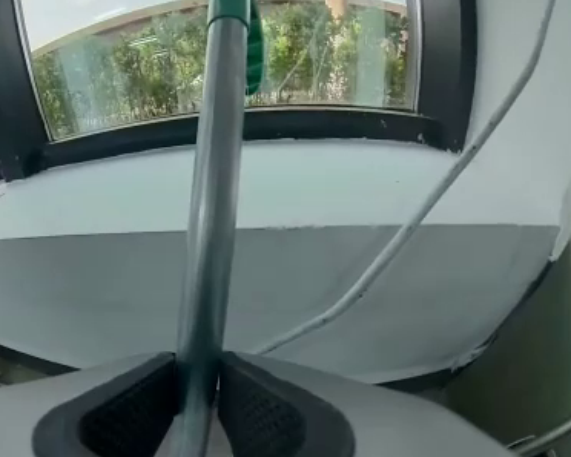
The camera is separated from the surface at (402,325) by 26.2 cm.
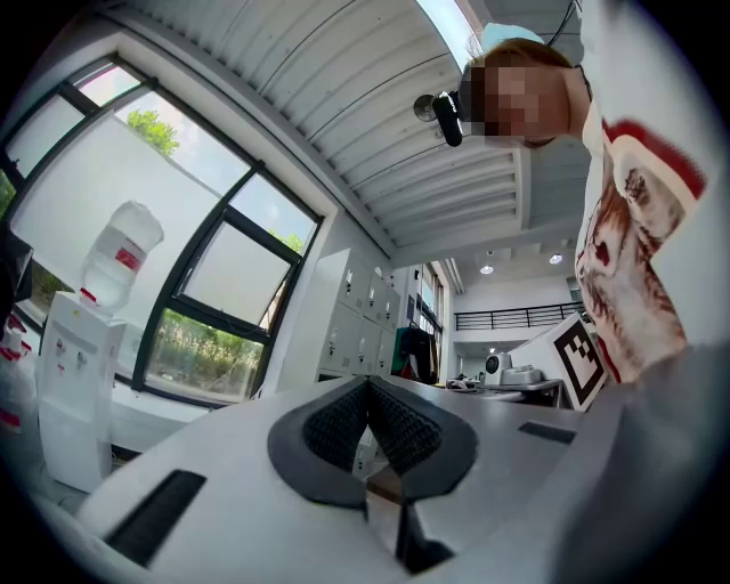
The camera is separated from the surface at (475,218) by 192.2 cm.
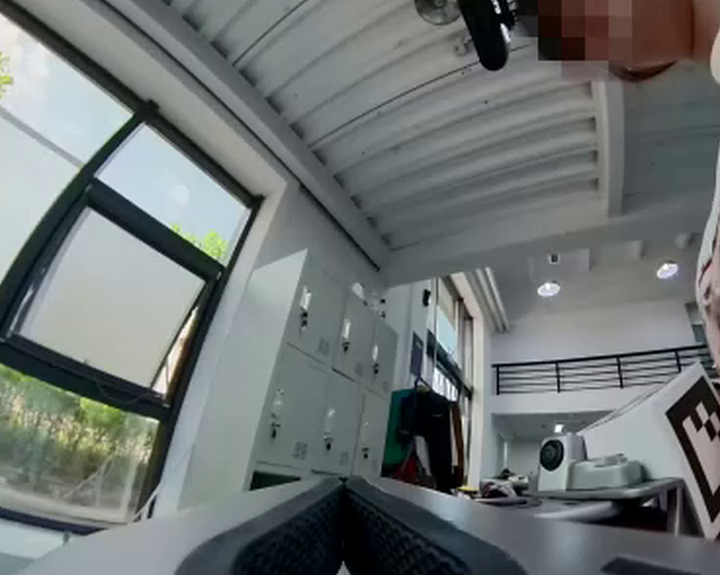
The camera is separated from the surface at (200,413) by 110.2 cm.
